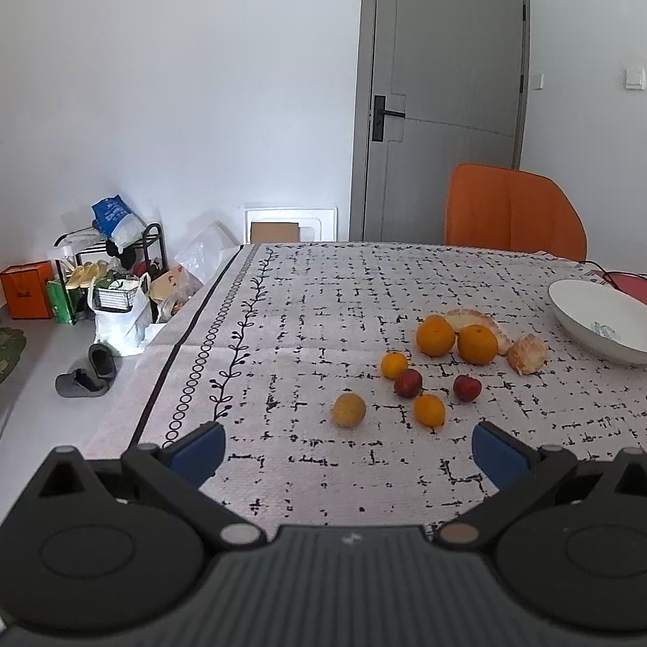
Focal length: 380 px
Along the viewing direction, how far away is the yellowish fruit at (349, 410)?
1: 8.9 centimeters
2: 48.9 centimeters
3: 15.7 centimeters
4: 27.7 centimeters
4: 27.7 centimeters

How distant is the white bowl at (611, 327) from the orange chair at (513, 214)?
1: 39.2 centimeters
2: 94.2 centimeters
3: 60.8 centimeters
4: 146.1 centimeters
3: 60.8 centimeters

I'd like to know which is nearer the camera: the orange chair at (513, 214) or the rack at (60, 271).
1: the orange chair
2: the rack
1: the orange chair

the yellowish fruit at (349, 410) how wide
1: 1.5 centimeters
2: 2.5 centimeters
2: 2.5 centimeters

